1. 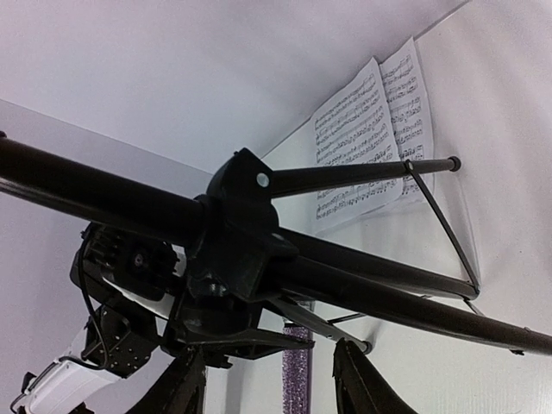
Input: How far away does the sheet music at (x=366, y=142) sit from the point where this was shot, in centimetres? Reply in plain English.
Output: The sheet music at (x=366, y=142) is at a depth of 47.5 cm.
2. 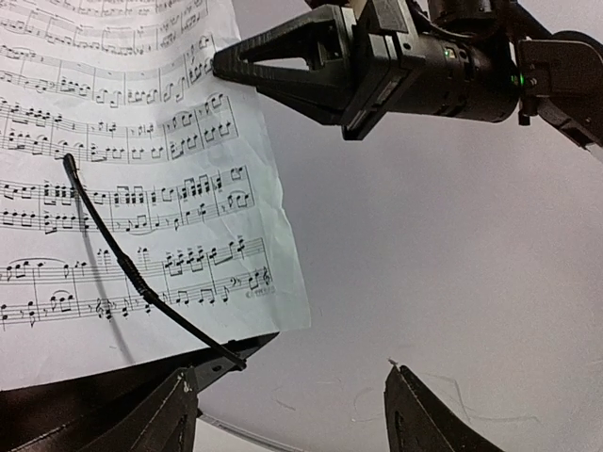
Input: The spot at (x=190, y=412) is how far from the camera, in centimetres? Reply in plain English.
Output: The camera sees the spot at (x=190, y=412) at a depth of 8.5 cm.
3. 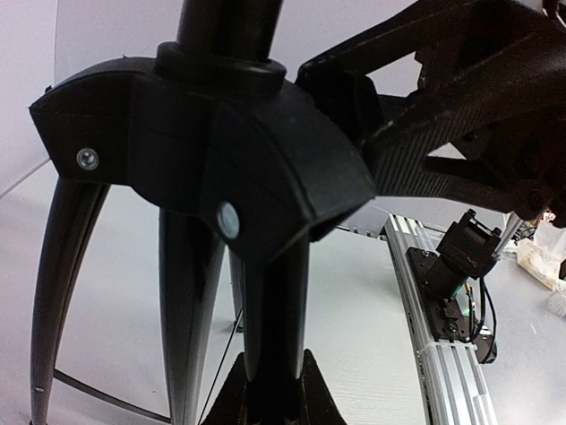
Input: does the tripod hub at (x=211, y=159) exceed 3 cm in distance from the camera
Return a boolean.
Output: True
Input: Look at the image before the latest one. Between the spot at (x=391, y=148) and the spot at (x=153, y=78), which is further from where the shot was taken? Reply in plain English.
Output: Of the spot at (x=153, y=78) and the spot at (x=391, y=148), the one sitting further away is the spot at (x=391, y=148).
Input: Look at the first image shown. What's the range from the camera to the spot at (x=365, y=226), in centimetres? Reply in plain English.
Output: The camera sees the spot at (x=365, y=226) at a depth of 42.7 cm.
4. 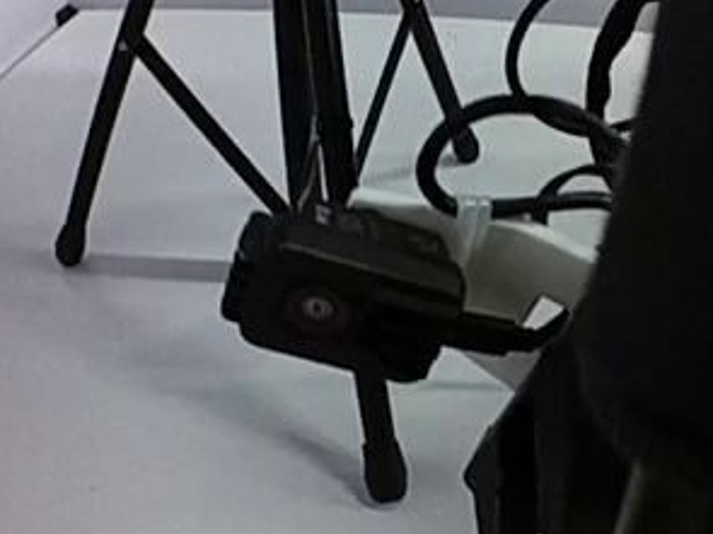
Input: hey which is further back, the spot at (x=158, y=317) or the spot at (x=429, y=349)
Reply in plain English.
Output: Of the pair the spot at (x=158, y=317) and the spot at (x=429, y=349), the one farther out is the spot at (x=158, y=317).
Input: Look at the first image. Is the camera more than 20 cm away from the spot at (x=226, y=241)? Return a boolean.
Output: False
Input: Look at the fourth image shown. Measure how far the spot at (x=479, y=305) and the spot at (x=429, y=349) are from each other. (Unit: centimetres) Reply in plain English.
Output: The straight-line distance between the spot at (x=479, y=305) and the spot at (x=429, y=349) is 1.6 cm.
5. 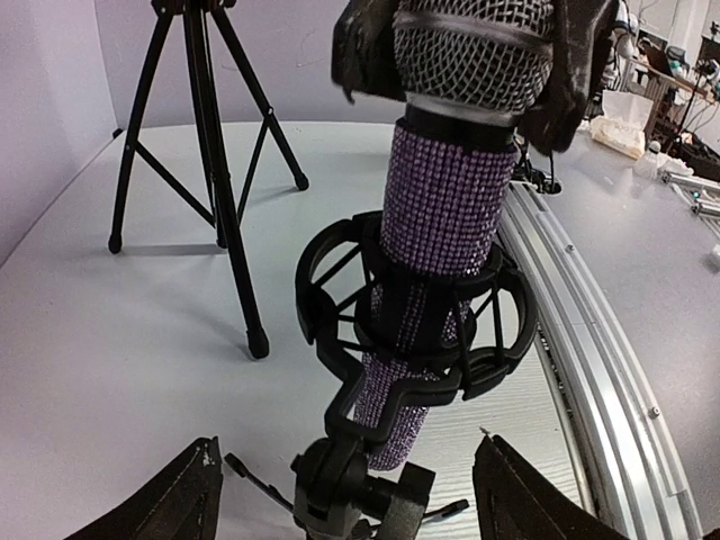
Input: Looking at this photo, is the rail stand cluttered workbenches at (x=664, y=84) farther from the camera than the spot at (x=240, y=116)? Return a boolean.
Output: True
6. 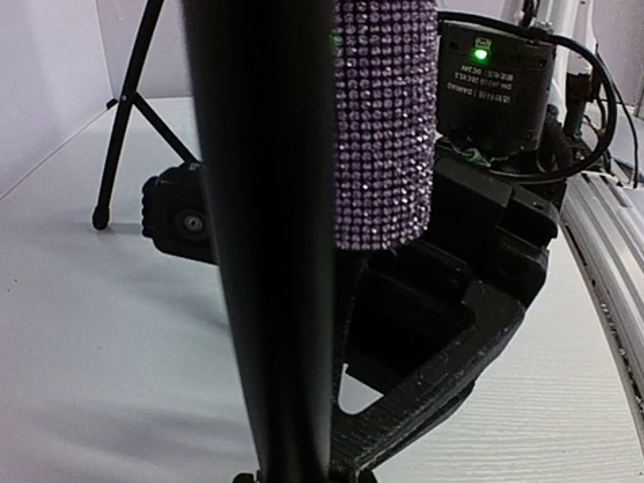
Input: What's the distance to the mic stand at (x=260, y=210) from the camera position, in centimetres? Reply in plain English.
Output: Looking through the camera, the mic stand at (x=260, y=210) is about 4.2 cm away.
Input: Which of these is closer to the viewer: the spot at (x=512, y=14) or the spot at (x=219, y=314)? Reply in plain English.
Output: In this photo, of the spot at (x=512, y=14) and the spot at (x=219, y=314), the one closer to the camera is the spot at (x=512, y=14).
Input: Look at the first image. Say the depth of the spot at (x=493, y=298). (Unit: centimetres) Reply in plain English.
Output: The distance between the lens and the spot at (x=493, y=298) is 23.6 cm.
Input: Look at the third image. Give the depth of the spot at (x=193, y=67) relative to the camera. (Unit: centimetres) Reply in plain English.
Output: In camera coordinates, the spot at (x=193, y=67) has a depth of 4.9 cm.
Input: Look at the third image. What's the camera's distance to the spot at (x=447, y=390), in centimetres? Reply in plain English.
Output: Measured from the camera, the spot at (x=447, y=390) is 31.2 cm away.
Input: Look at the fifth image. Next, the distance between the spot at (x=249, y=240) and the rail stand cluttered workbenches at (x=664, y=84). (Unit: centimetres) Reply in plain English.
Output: Taking depth into account, the spot at (x=249, y=240) and the rail stand cluttered workbenches at (x=664, y=84) are 317.0 cm apart.
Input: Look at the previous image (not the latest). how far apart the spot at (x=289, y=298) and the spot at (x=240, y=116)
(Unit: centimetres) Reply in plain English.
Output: The spot at (x=240, y=116) lies at a distance from the spot at (x=289, y=298) of about 56.0 cm.
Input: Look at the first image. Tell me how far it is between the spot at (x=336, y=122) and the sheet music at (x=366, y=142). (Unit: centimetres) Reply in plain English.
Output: The spot at (x=336, y=122) and the sheet music at (x=366, y=142) are 10.8 cm apart.
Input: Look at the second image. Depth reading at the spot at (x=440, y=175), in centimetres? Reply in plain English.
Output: From the look of it, the spot at (x=440, y=175) is 38.2 cm from the camera.
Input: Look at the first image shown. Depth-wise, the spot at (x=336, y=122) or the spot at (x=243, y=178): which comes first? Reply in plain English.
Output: Between the spot at (x=243, y=178) and the spot at (x=336, y=122), the nearer to the camera turns out to be the spot at (x=243, y=178).
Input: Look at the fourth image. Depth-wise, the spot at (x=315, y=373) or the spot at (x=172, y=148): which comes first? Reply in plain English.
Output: Between the spot at (x=172, y=148) and the spot at (x=315, y=373), the nearer to the camera turns out to be the spot at (x=315, y=373).
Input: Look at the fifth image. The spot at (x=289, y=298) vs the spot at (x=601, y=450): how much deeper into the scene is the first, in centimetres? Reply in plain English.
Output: The extra depth of the spot at (x=289, y=298) over the spot at (x=601, y=450) is 13.6 cm.
